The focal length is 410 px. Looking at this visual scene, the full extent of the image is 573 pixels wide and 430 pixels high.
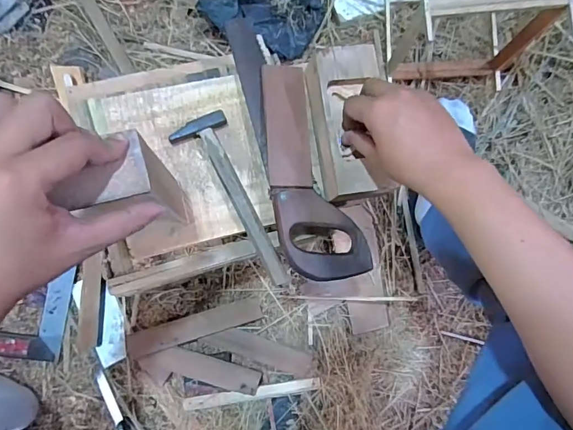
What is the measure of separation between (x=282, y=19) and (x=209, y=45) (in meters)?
0.148

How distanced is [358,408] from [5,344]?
2.054 ft

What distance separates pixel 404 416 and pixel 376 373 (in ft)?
0.322

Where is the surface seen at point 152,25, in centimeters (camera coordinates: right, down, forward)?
(-26.5, -37.3, 82.1)

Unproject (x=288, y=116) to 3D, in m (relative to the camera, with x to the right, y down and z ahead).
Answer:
(0.003, -0.118, 0.495)

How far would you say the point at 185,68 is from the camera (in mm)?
581

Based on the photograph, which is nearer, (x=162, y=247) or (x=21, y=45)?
(x=162, y=247)

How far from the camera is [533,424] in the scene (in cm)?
34.3

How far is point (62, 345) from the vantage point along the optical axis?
0.738m

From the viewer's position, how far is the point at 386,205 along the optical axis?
788mm

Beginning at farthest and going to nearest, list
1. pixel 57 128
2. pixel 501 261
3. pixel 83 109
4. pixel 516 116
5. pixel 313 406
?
pixel 516 116, pixel 313 406, pixel 83 109, pixel 501 261, pixel 57 128

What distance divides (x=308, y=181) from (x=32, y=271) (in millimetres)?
292

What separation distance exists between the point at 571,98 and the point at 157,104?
742 millimetres

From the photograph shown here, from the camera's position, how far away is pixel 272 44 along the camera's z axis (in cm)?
80.1

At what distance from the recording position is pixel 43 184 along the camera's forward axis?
254 mm

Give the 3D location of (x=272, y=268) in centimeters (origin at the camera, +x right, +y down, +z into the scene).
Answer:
(-1.6, 6.1, 47.6)

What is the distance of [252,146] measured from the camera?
19.90 inches

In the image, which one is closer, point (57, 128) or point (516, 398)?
point (57, 128)

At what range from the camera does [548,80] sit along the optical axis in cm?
78.9

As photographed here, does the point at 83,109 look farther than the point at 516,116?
No

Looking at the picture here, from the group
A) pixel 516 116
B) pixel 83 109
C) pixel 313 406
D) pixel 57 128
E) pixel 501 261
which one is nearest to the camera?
pixel 57 128

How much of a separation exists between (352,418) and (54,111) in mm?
672

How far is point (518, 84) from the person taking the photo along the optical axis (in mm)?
811
